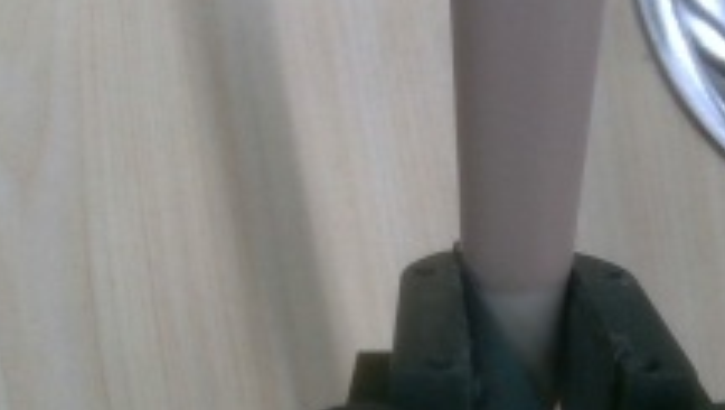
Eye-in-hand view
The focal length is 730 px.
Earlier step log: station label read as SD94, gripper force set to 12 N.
What depth would a depth sensor at the camera report for the spot at pixel column 709, row 109? In metres, please. Format: JSON
=> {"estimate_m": 0.192}
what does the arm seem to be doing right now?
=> Gripping a rod-like object
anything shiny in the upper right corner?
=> Yes, part of a shiny, curved metal object is visible there.
I'd like to know the distance between the spot at pixel column 629, row 297 and the handle @ column 521, row 95. In metres, please. Format: JSON
=> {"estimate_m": 0.033}
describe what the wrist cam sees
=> Two dark gripper fingers hold a smooth grayish-pink cylinder over a light wood-grain surface, with part of a shiny metal object at the upper right.
Camera distance of the spot at pixel column 605, row 35? In metres, please. Format: JSON
=> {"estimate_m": 0.195}
Of the two, the spot at pixel column 216, row 196 and the handle @ column 521, row 95, which is closest to the camera? Format: JSON
=> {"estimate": "handle @ column 521, row 95"}
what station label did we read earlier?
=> The station label was SD94.
